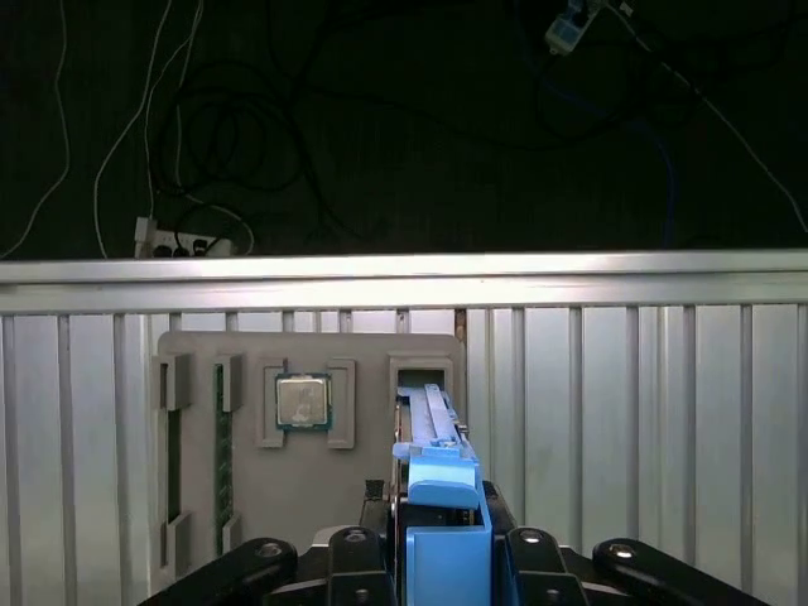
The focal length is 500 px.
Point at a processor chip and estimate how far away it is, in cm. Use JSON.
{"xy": [304, 394], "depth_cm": 32.8}
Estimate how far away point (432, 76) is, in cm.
116.8
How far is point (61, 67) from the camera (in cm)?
120.1
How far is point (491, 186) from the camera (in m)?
1.173
